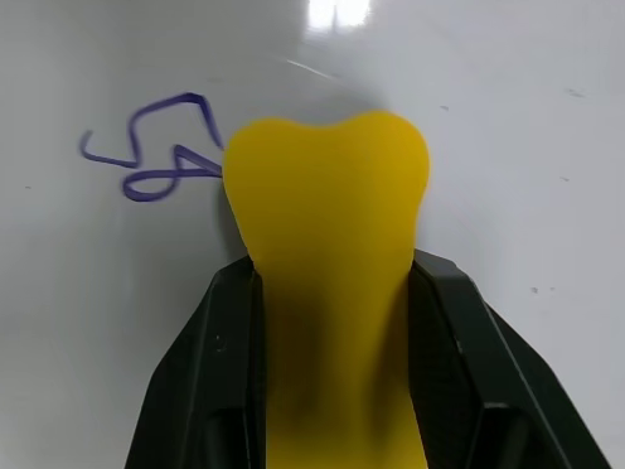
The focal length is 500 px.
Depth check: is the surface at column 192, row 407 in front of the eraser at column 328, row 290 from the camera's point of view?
yes
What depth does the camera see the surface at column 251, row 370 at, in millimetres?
roughly 67 millimetres
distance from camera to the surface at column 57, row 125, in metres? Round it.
roughly 0.10 metres
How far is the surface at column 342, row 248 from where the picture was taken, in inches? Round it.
roughly 3 inches
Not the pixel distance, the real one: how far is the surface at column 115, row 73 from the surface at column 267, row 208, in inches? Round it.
roughly 2 inches
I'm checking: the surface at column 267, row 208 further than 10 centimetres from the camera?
no
